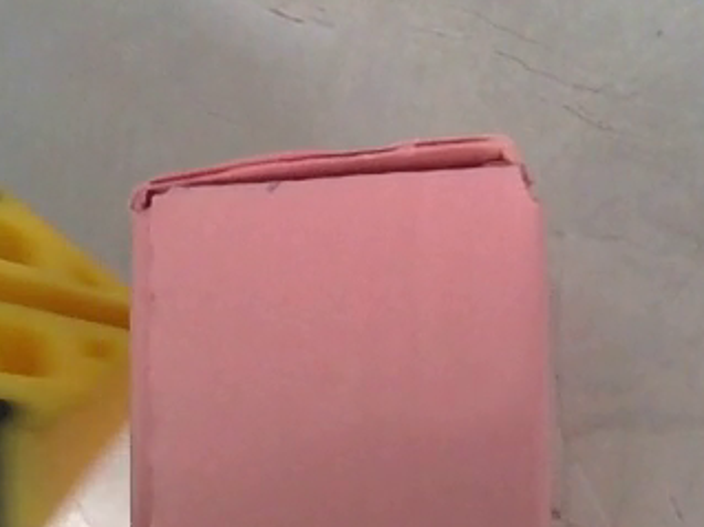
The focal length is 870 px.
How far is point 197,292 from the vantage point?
0.09m

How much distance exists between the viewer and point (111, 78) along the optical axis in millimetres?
216

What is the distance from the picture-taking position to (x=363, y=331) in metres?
0.09

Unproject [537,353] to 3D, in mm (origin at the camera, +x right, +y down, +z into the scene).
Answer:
(17, 9, 82)

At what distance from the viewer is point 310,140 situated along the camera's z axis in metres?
0.20

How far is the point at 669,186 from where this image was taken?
182 millimetres

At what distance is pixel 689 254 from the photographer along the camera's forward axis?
7.05 inches

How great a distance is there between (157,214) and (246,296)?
0.045 feet

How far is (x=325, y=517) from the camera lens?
0.08 metres

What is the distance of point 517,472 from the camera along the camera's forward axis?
81mm

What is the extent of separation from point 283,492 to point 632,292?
0.12 metres

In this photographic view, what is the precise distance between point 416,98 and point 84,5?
0.09 m

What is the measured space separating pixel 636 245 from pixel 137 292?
12.2 centimetres

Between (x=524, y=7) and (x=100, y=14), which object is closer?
(x=524, y=7)

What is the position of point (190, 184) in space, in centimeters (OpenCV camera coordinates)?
(-1.7, -0.8, 9.2)

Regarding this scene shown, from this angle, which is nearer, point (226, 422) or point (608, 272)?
point (226, 422)

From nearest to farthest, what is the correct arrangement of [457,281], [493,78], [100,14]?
[457,281]
[493,78]
[100,14]

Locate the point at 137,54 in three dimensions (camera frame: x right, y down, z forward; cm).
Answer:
(-5.2, -5.1, 21.5)

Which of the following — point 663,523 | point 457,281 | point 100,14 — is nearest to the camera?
point 457,281

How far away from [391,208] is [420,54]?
0.392 ft

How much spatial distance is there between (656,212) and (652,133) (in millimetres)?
16

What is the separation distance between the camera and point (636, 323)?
17.9 cm
